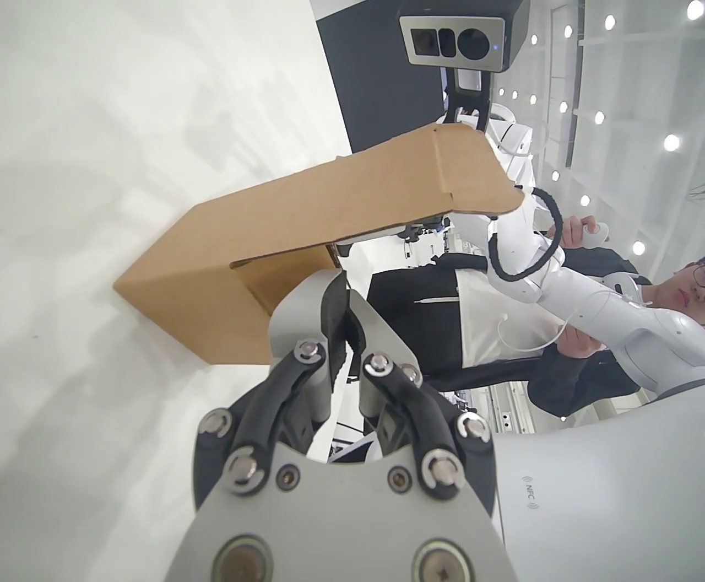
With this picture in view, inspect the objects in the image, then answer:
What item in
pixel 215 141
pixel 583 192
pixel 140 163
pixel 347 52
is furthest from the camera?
pixel 583 192

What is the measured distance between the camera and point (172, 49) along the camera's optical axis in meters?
0.169

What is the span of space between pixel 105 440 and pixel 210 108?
23.2 cm

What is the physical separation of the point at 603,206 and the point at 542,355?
5.615m

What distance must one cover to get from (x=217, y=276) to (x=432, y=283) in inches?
31.44

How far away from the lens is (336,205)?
0.334 feet

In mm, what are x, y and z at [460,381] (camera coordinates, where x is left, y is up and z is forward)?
(-330, -246, 739)

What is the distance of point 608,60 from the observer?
11.942 feet

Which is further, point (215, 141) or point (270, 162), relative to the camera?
point (270, 162)

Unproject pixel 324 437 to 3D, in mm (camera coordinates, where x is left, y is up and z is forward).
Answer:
(25, -178, 326)

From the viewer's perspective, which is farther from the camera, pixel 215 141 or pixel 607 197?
pixel 607 197

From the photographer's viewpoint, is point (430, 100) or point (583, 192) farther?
point (583, 192)

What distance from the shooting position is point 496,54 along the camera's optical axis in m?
0.131

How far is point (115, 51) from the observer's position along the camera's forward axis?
13.4cm

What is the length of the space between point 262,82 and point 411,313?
2.314ft

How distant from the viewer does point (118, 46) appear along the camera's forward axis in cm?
13.4

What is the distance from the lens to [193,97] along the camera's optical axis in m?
0.185

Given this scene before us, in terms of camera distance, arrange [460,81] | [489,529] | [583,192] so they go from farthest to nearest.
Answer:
[583,192] > [460,81] > [489,529]

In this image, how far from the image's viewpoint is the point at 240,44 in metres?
0.237

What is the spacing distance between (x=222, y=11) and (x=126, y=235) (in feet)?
0.770

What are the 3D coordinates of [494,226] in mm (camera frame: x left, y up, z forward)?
(-128, 57, 219)

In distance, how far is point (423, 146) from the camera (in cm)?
11.1

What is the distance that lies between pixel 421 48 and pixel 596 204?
628.2cm
